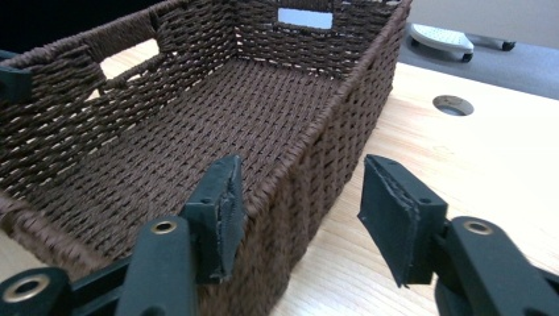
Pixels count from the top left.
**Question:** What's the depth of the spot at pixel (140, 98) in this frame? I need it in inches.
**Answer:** 13.2 inches

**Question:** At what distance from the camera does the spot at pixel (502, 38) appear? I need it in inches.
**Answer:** 48.2 inches

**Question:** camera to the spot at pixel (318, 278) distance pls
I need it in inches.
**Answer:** 8.6 inches

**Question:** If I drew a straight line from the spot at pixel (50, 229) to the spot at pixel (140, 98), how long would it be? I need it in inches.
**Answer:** 9.3 inches

